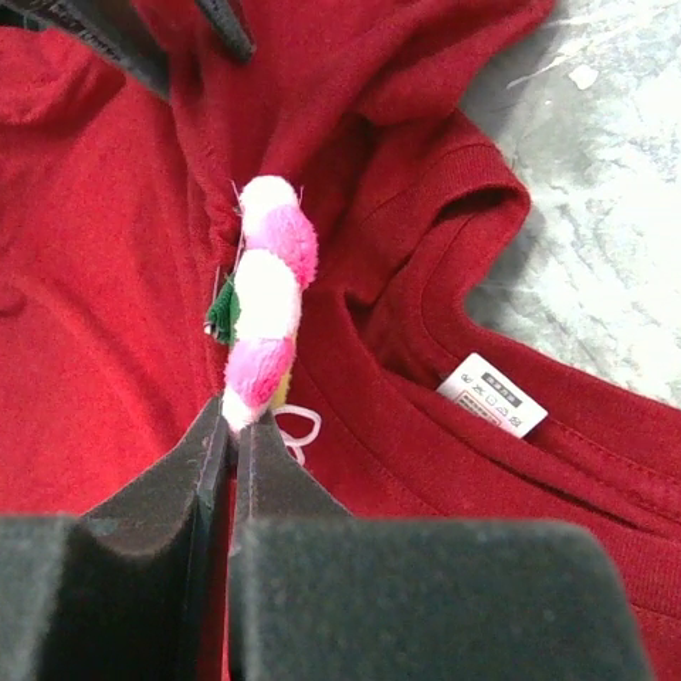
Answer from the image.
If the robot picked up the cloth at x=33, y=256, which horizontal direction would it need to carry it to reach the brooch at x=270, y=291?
right
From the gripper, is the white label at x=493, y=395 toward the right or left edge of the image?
right
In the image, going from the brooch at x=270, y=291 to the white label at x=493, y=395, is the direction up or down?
down
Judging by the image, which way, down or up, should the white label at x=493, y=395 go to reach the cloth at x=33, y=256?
up
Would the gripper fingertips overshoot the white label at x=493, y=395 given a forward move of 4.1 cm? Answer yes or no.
yes
